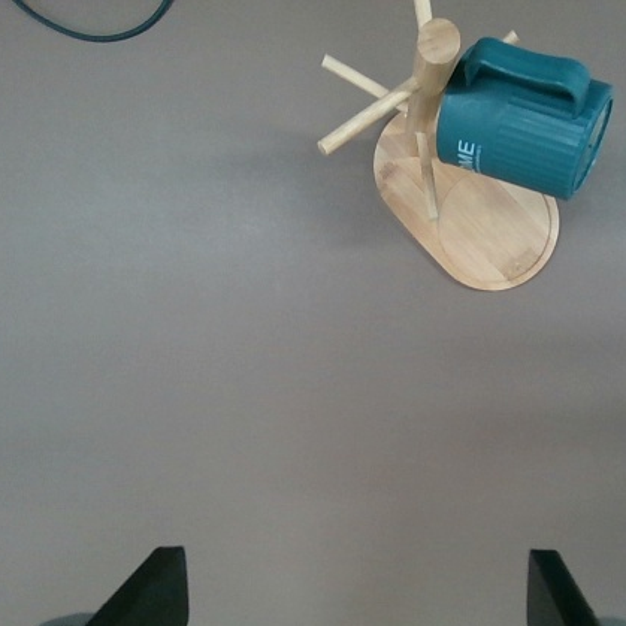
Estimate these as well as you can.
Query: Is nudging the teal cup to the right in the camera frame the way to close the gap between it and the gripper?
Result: no
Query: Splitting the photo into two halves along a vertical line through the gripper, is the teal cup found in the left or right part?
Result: right
